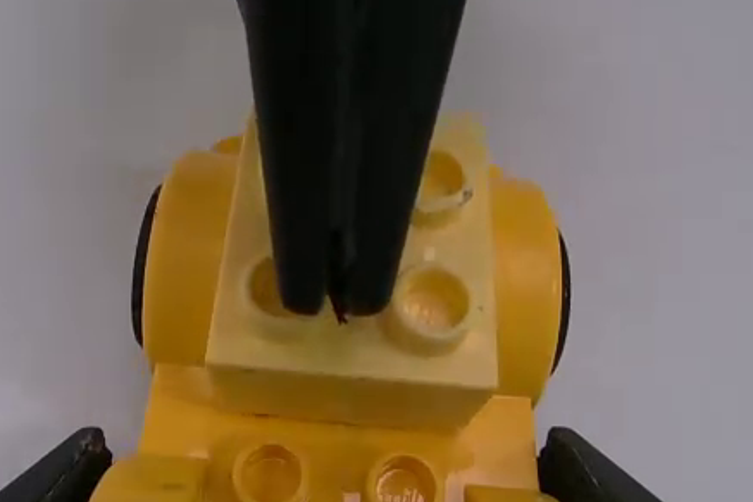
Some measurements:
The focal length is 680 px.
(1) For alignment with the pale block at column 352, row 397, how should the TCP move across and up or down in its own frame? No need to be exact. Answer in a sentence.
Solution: You'd go 0 centimeters right and 2 centimeters up.
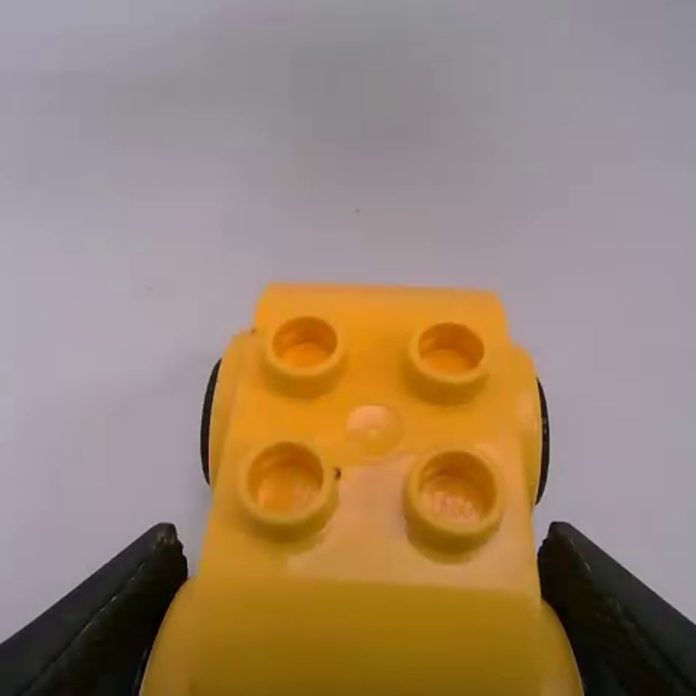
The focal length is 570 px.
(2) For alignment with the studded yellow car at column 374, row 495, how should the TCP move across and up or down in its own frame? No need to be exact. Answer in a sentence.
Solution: You'd go 0 centimeters right and 3 centimeters up.
